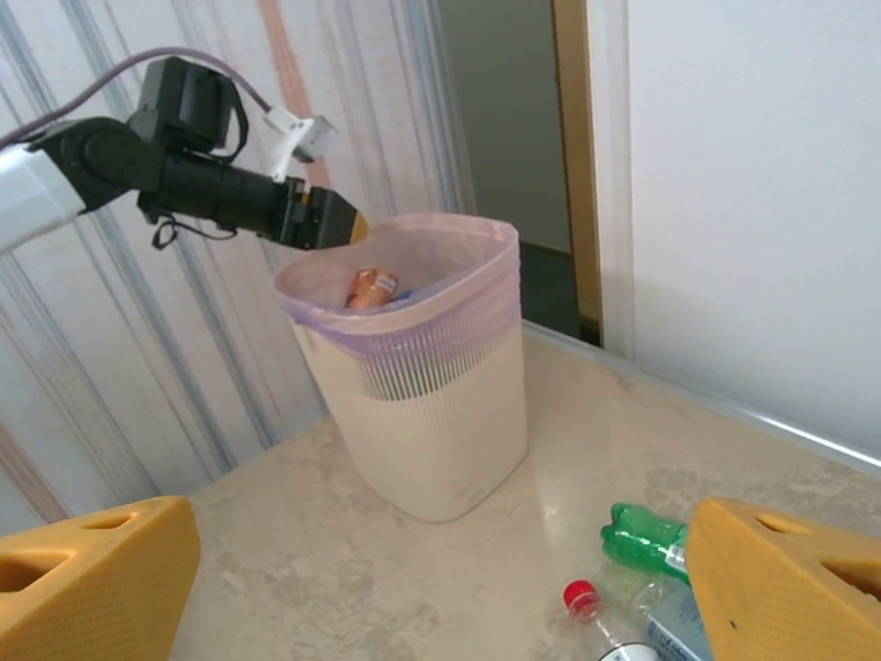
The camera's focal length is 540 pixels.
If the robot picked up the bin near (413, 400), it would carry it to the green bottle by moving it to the right in the frame.
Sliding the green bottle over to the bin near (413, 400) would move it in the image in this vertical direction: up.
